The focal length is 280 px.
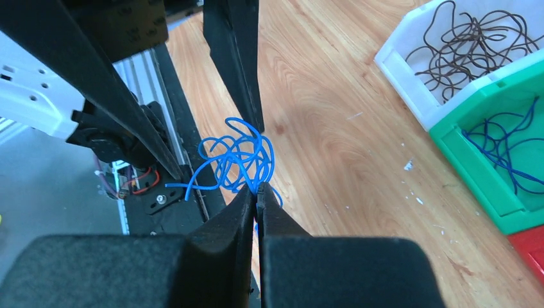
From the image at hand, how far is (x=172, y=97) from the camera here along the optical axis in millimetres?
517

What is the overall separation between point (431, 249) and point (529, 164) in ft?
0.437

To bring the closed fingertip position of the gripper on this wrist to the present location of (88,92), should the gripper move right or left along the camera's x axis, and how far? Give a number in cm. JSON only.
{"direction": "left", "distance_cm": 6.9}

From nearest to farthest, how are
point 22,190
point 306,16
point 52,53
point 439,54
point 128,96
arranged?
1. point 52,53
2. point 128,96
3. point 439,54
4. point 306,16
5. point 22,190

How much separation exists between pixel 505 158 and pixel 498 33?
0.167 m

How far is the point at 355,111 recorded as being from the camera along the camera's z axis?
37.2cm

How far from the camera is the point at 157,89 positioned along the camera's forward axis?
20.31 inches

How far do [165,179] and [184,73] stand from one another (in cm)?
20.8

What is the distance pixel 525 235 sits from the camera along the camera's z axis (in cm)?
23.4

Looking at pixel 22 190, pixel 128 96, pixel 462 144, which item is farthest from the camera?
pixel 22 190

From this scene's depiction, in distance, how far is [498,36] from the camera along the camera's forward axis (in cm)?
34.0

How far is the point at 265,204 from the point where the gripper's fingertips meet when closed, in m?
0.043

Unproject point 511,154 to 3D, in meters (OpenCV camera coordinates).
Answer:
(0.258, 0.003, 0.291)

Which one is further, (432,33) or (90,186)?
(90,186)

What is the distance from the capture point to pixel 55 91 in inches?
11.80

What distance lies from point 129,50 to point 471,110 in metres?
0.297

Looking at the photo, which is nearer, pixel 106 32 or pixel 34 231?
pixel 106 32

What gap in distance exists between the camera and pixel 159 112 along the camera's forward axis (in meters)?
0.481

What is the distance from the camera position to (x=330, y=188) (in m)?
0.344

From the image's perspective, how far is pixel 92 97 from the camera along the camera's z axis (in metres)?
0.114

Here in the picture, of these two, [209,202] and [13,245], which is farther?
[13,245]

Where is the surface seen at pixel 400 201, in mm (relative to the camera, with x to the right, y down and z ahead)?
(150, 56, 313)

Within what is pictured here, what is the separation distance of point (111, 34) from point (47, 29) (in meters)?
0.050

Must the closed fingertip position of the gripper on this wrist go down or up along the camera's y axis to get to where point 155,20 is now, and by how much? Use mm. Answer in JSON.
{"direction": "up", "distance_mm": 89}

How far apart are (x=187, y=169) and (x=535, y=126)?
1.431 ft

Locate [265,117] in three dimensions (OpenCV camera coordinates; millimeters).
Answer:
(-6, -53, 416)

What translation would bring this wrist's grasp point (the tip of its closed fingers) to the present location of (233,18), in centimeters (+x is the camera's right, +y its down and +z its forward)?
(-1.1, -8.2, -2.2)
